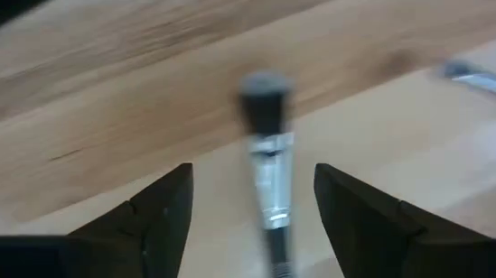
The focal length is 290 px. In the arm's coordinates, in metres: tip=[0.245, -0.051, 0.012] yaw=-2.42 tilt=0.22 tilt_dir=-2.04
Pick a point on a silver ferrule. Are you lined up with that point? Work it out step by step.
Silver ferrule: pixel (270, 148)
Where the gripper would land: (240, 154)
Gap right in the image ≈ 0.014 m
Gap up in the image ≈ 0.001 m
Image right, in the arm's axes = (cos(yaw), sin(yaw)) = (cos(-2.42), sin(-2.42)) = (-0.751, -0.661)
Image up, in the arm's axes = (-sin(yaw), cos(yaw)) = (0.661, -0.751)
Move = gap right · image right + gap up · image up = 0.014 · (-0.751, -0.661) + 0.001 · (0.661, -0.751) = (-0.010, -0.010) m
Target = tip + move = (0.245, -0.051) + (-0.010, -0.010) = (0.235, -0.061) m
Distance to move = √((-0.010)² + (-0.010)²) = 0.014 m
Lined up (within 0.02 m)? 0.014 < 0.02, so yes
